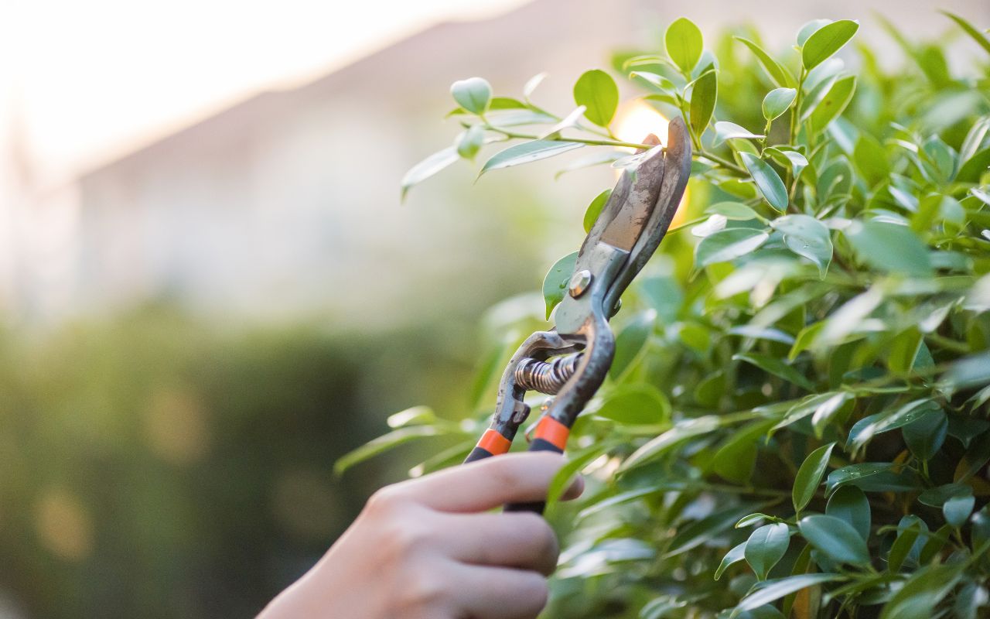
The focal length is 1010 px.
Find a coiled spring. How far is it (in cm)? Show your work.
Position in the image: (547, 374)
Endpoints: (516, 381), (579, 361)
Size in the image = √((579 − 516)² + (381 − 361)²) = 66 px
True size ≈ 2.1 cm
Depth = focal length × true size ÷ size in the image = 1010 × 2.1 ÷ 66 = 32.1 cm
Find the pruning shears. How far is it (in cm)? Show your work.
Position in the image: (589, 304)
Endpoints: (509, 509), (684, 126)
Size in the image = √((684 − 509)² + (509 − 126)²) = 421 px
True size ≈ 13.2 cm
Depth = focal length × true size ÷ size in the image = 1010 × 13.2 ÷ 421 = 31.7 cm
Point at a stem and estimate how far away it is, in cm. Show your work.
Position in the image: (570, 138)
Endpoints: (485, 127), (651, 147)
Size in the image = √((651 − 485)² + (147 − 127)²) = 167 px
True size ≈ 5.2 cm
Depth = focal length × true size ÷ size in the image = 1010 × 5.2 ÷ 167 = 31.4 cm
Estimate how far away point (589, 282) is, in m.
0.32
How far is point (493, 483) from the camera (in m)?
0.28
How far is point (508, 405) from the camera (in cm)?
33.1
